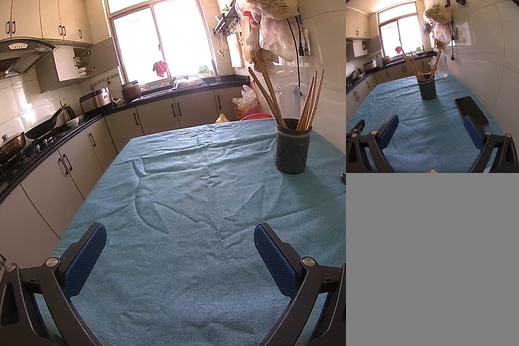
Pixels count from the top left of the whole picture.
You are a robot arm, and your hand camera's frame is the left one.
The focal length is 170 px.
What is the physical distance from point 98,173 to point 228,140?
1.239 m

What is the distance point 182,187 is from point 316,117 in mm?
670

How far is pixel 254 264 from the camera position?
0.181 meters

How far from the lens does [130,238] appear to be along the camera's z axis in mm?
269

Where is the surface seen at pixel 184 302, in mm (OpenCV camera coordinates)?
(12, 150, 161)

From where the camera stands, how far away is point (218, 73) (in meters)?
1.689

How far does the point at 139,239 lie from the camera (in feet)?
0.861

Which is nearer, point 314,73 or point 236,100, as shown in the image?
point 314,73

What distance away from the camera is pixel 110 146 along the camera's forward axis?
5.534 feet

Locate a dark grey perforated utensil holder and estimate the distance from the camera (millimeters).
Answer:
(292, 149), 277 millimeters

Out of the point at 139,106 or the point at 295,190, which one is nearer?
the point at 295,190

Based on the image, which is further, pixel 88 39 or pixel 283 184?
pixel 88 39

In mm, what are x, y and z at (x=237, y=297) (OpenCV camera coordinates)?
(72, 141, 151)

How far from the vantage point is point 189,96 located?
1433 millimetres

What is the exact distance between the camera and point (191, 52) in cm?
169.8

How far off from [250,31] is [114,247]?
3.972 ft

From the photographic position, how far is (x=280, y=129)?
288mm

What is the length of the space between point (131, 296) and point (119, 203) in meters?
0.210

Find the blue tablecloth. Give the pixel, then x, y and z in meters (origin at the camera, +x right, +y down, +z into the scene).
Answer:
[196,211], at (0.040, 0.066, 0.291)
